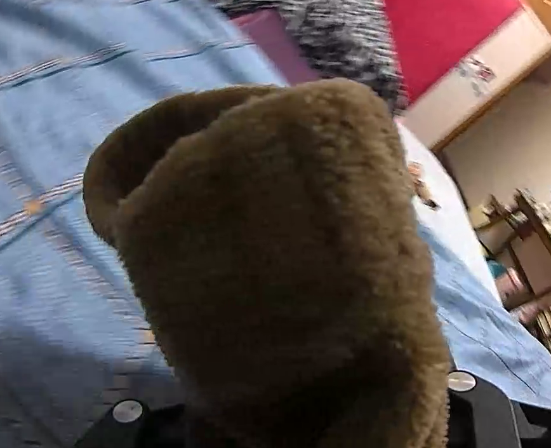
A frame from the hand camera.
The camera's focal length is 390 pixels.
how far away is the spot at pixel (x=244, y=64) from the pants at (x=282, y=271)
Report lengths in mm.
That's roughly 660 millimeters.

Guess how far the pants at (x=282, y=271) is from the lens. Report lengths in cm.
The camera is 5.6 centimeters from the pants at (x=282, y=271).

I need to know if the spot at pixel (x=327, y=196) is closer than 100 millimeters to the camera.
Yes.

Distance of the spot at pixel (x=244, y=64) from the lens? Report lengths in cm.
The depth is 64.9 centimeters.

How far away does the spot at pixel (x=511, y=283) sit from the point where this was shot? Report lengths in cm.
Its depth is about 277.4 centimeters.

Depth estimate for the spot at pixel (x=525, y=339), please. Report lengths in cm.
The spot at pixel (x=525, y=339) sits about 85.1 centimeters away.

